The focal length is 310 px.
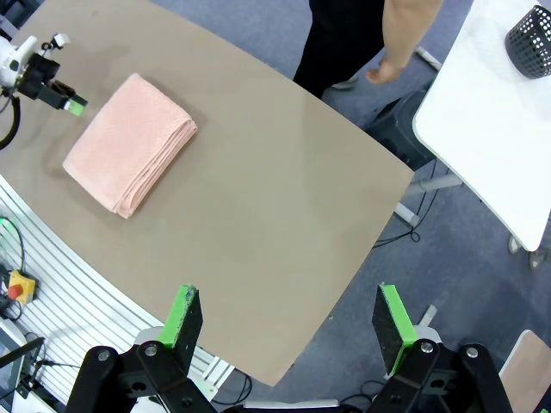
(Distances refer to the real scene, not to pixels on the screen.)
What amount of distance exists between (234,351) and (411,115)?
1.126 meters

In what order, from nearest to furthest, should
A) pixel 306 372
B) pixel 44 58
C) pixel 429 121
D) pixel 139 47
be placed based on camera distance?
pixel 44 58 → pixel 139 47 → pixel 429 121 → pixel 306 372

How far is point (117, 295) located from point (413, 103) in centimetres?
131.0

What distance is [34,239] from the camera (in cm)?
72.3

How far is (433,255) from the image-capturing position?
1.638m

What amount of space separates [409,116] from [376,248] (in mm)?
727

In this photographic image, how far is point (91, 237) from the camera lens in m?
0.609

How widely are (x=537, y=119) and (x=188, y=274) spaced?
1.179 metres

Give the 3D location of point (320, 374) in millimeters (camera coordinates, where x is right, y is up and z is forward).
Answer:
(243, -898, 1556)

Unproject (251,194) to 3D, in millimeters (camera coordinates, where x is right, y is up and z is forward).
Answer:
(-52, 36, 650)

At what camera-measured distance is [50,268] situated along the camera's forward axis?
28.55 inches

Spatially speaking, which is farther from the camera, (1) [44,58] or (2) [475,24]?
(2) [475,24]

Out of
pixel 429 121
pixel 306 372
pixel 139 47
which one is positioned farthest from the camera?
pixel 306 372

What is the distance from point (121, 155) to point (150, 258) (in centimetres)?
22.3

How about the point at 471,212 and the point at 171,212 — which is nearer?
the point at 171,212

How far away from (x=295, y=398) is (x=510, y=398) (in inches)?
44.49

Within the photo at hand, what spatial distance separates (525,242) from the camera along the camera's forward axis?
73.6 centimetres

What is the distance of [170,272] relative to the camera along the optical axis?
625 mm

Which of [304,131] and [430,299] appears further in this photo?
[430,299]

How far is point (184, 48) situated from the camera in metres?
0.650

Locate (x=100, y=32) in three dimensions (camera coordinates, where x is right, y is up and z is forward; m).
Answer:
(-0.461, 0.471, 0.629)

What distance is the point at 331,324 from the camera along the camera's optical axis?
62.00 inches

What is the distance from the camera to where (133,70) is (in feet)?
2.083
